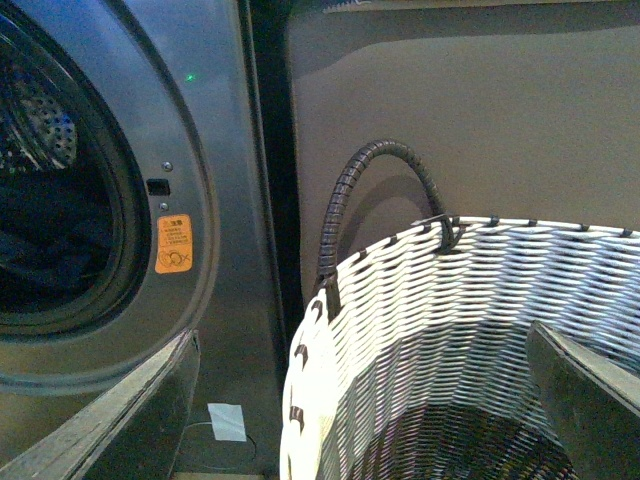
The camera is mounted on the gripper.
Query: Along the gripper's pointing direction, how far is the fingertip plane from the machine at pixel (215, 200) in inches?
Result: Approx. 9.4 in.
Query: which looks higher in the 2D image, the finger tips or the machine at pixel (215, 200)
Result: In the 2D image, the machine at pixel (215, 200) appears higher than the finger tips.
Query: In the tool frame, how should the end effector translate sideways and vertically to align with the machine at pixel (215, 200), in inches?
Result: The gripper should go 3.9 in left and 2.7 in down.
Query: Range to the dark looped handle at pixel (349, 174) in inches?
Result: Roughly 10.3 in from the viewpoint.
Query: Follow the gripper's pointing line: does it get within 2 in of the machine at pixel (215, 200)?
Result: no
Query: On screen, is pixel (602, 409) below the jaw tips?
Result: Yes.
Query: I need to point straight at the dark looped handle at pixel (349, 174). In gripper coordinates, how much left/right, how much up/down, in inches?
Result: Shift 0.4 in right and 0.9 in down.
